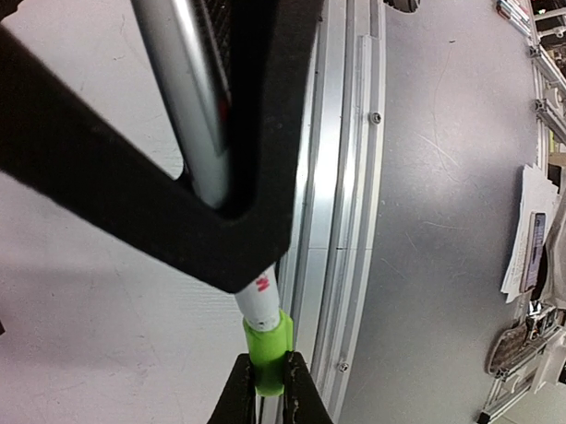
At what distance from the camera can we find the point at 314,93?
25.5 centimetres

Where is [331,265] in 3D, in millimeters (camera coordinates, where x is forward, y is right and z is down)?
(273, 42, 47)

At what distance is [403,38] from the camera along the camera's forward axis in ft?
0.962

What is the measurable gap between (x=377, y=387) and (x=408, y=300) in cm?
11.4

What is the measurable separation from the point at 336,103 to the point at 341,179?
6.7 centimetres

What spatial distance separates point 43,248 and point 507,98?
0.619 m

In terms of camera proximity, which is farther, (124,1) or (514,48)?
(514,48)

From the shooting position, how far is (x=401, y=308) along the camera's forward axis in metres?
0.321

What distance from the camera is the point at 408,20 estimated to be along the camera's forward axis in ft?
0.970

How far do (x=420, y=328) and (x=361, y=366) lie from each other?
0.092m

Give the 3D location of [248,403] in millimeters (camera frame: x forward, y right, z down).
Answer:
(70, -8, 49)

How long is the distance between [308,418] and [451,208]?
34.7cm

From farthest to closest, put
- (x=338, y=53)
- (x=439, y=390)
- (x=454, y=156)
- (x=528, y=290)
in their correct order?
(x=528, y=290) → (x=439, y=390) → (x=454, y=156) → (x=338, y=53)

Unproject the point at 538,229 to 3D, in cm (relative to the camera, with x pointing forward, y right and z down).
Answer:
(46.5, 49.0, 3.8)

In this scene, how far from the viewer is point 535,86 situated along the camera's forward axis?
1.522 feet

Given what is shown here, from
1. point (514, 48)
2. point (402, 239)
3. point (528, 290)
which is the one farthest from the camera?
point (528, 290)

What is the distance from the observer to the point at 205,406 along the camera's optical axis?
24.8 centimetres

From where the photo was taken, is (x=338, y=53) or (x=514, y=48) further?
(x=514, y=48)

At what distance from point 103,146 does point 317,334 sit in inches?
10.98

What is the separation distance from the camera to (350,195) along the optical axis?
0.274 m

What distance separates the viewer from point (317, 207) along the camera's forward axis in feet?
0.860

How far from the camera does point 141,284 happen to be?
218 millimetres
